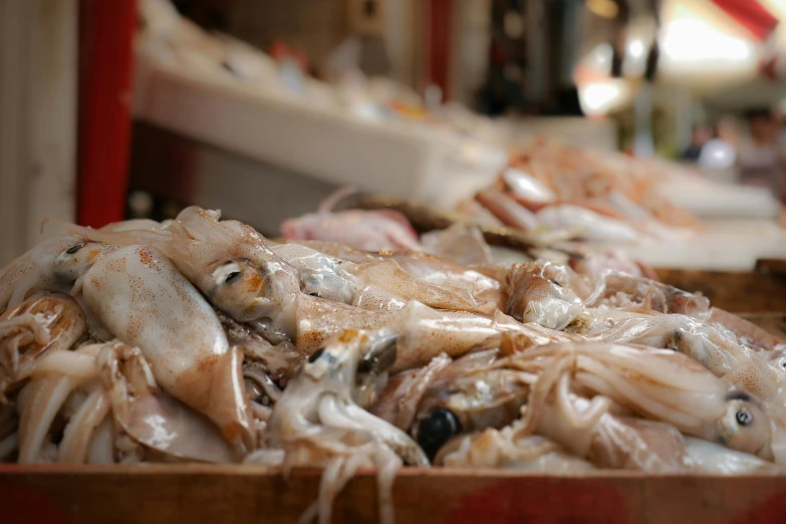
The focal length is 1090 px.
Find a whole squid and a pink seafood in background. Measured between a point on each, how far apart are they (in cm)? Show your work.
Whole squid: pixel (169, 332), depth: about 58.8 cm
Pink seafood in background: pixel (353, 227), depth: about 94.3 cm
Offset in the image plane: about 11.1 cm
Depth offset = 94.3 - 58.8 = 35.5 cm
Straight-line distance = sqrt(offset in the image plane^2 + depth offset^2) = sqrt(11.1^2 + 35.5^2) = 37.2 cm
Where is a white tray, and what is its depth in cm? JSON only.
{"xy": [291, 131], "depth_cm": 142.8}
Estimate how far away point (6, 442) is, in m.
0.557
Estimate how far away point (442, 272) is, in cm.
72.0
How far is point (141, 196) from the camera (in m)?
1.660
